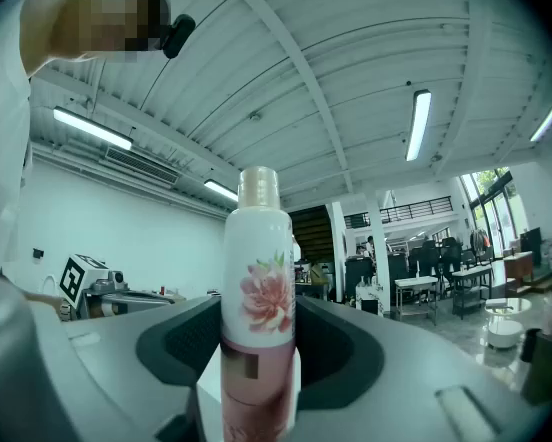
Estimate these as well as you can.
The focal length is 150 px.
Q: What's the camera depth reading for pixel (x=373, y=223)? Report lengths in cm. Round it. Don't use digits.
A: Two hundred eighty-eight centimetres.
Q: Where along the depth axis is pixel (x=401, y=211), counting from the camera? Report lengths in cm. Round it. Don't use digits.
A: Six hundred ninety-three centimetres.
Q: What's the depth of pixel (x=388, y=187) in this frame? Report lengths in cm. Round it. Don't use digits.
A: Two hundred eighty centimetres.
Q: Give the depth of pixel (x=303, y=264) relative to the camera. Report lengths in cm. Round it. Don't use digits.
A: Four hundred twenty-six centimetres.
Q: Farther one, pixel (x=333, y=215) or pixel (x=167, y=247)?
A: Pixel (x=333, y=215).
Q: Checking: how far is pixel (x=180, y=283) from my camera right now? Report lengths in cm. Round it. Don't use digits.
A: Two hundred eighty-one centimetres.
